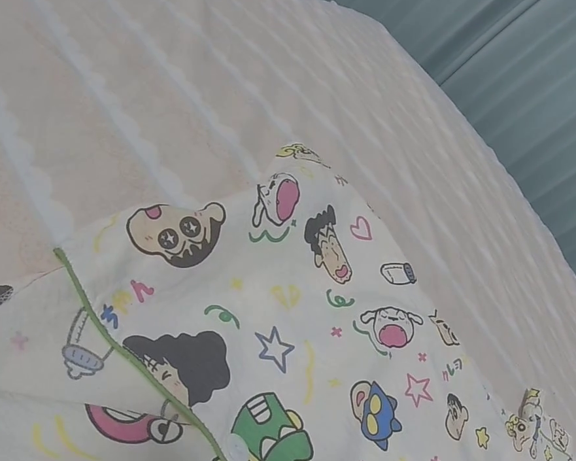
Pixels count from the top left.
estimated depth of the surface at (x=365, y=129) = 465 millimeters.
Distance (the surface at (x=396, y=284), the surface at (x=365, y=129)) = 260 millimeters.
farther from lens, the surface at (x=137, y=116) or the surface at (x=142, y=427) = The surface at (x=137, y=116).
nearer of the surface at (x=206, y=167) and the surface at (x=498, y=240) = The surface at (x=206, y=167).
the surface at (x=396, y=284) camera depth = 285 millimeters.
